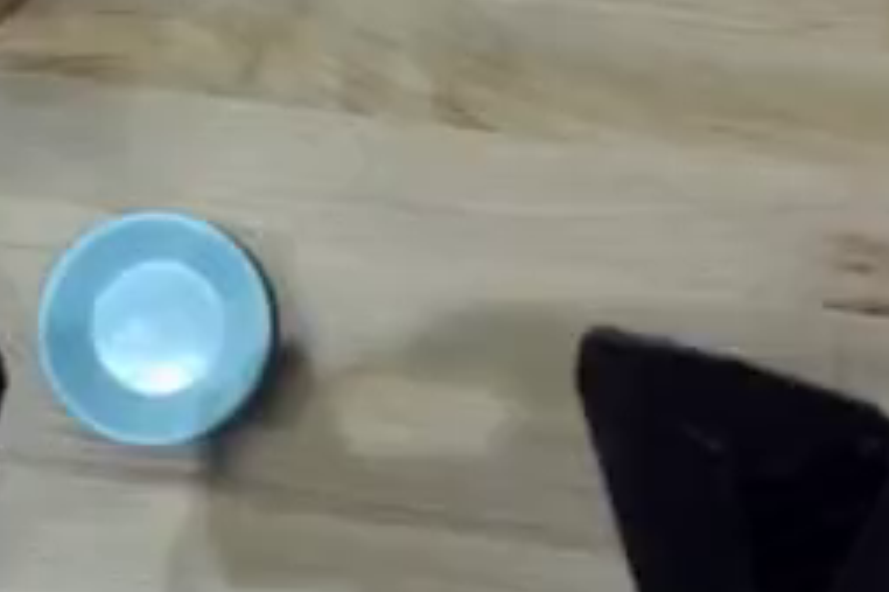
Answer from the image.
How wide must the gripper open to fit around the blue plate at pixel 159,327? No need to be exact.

approx. 8 centimetres

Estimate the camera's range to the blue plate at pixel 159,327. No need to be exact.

approx. 43 centimetres

